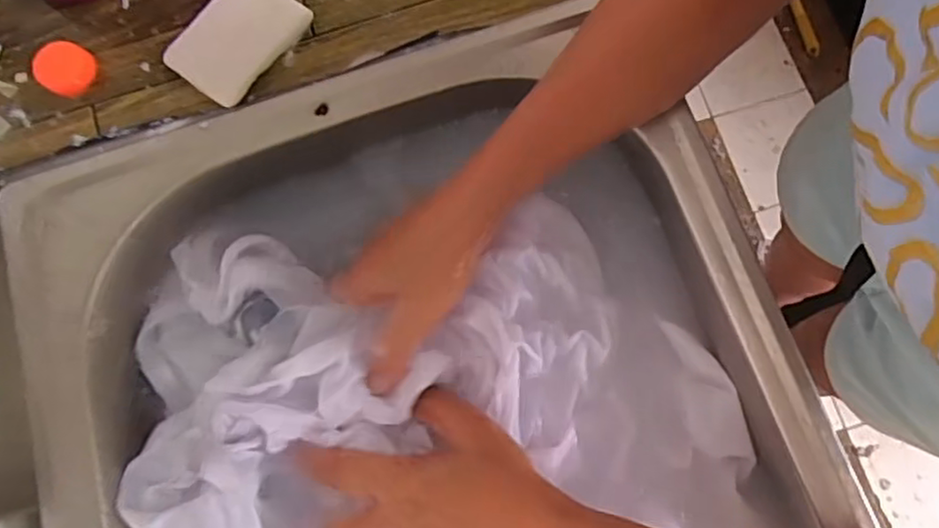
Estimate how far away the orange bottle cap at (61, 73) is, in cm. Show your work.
Edges: (31, 69), (99, 69)
Real size ≈ 4.1 cm
Size in the image = 99 - 31 = 68 px
Focal length ≈ 640 px
Depth = focal length × real size / size in the image = 640 × 4.1 / 68 = 38.6 cm
